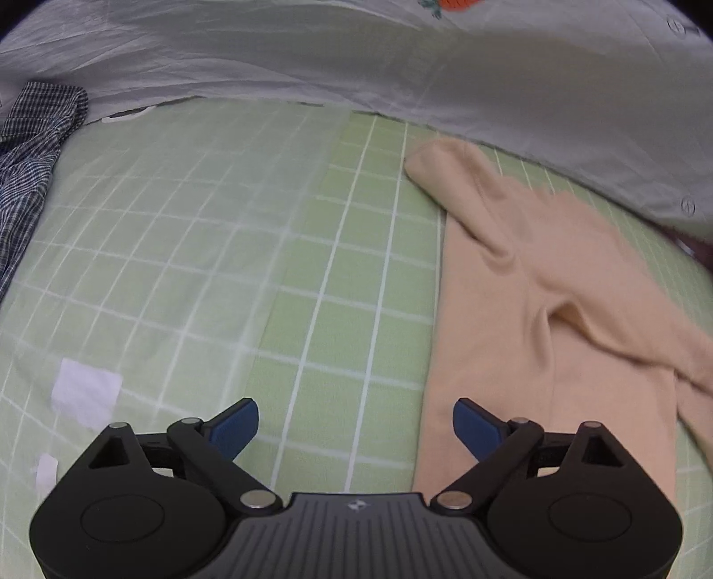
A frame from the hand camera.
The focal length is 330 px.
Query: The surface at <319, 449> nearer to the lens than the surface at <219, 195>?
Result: Yes.
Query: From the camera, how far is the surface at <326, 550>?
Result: 4.7 cm.
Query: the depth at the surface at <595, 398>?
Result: 19.7 cm.
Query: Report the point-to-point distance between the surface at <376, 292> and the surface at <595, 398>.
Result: 18.3 cm.
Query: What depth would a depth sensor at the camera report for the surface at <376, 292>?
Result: 21.9 cm.
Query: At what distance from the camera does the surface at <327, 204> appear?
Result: 25.4 cm.
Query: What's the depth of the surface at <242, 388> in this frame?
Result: 17.7 cm.
